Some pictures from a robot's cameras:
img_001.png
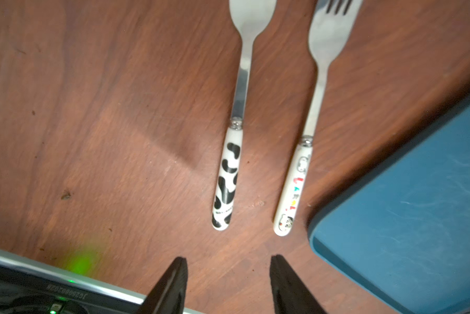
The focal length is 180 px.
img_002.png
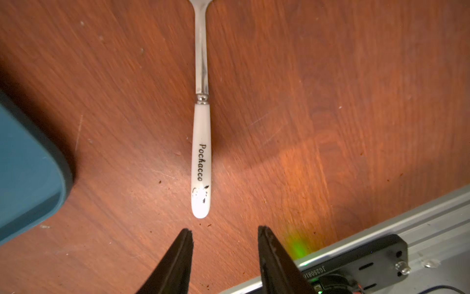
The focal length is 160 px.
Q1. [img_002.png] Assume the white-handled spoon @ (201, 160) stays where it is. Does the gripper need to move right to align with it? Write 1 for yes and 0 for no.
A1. 0

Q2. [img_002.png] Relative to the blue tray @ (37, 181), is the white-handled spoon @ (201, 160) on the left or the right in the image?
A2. right

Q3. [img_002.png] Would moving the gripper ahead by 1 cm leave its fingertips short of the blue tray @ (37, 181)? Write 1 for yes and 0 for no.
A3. 1

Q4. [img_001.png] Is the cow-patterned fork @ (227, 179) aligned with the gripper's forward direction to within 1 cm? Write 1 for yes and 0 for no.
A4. 0

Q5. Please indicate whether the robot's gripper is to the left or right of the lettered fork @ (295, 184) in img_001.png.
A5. left

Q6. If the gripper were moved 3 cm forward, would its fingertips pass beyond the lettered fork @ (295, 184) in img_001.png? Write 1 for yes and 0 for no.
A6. 0

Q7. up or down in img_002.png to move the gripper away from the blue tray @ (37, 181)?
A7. down

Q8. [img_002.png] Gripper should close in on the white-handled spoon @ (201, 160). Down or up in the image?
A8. up

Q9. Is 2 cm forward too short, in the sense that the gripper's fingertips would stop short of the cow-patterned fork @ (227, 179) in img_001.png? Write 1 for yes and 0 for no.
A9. 1

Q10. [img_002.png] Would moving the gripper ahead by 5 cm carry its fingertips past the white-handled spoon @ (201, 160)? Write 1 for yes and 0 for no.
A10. 1

